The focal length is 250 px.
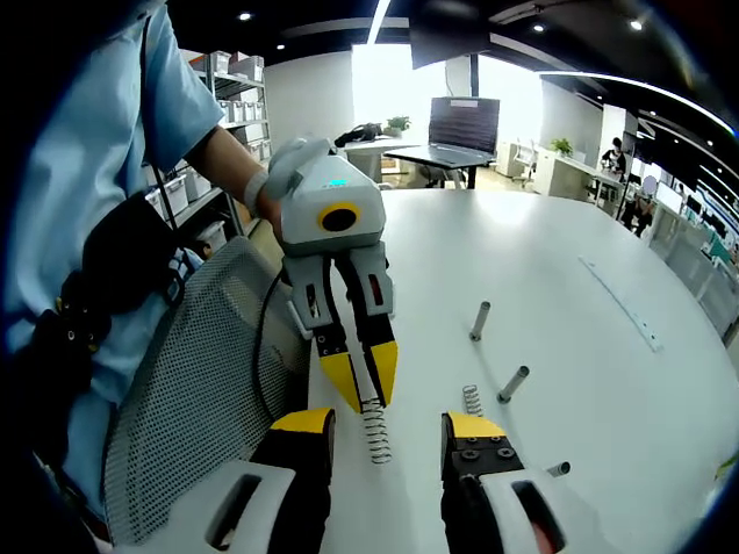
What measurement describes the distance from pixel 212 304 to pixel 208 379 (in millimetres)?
79

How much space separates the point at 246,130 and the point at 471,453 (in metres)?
3.541

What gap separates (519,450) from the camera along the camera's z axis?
0.542 ft

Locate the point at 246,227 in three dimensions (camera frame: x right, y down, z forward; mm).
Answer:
(-1255, -528, 2278)

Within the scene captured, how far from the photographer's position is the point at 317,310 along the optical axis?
0.180 metres

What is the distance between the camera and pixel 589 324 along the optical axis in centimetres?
27.5

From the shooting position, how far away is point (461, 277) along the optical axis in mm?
389

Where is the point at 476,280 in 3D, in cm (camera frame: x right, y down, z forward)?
(17.7, 0.4, 38.0)

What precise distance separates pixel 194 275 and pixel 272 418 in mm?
177

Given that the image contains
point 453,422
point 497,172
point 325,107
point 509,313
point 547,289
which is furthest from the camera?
point 497,172

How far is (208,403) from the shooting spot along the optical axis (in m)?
0.172

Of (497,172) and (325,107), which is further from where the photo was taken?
(497,172)

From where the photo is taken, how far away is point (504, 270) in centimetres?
39.8

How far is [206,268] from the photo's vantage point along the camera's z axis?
22.8 cm

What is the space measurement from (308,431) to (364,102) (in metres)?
4.368

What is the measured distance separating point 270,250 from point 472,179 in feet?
5.847

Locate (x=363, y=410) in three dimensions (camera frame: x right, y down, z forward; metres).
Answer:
(-0.005, 0.094, 0.156)

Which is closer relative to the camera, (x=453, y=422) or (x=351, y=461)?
(x=453, y=422)

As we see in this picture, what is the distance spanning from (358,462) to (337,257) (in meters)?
0.188

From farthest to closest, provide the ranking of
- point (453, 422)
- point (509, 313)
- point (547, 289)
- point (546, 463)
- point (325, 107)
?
1. point (325, 107)
2. point (547, 289)
3. point (509, 313)
4. point (546, 463)
5. point (453, 422)

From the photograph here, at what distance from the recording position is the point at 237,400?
0.666 ft

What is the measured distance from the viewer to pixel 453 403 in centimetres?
22.1
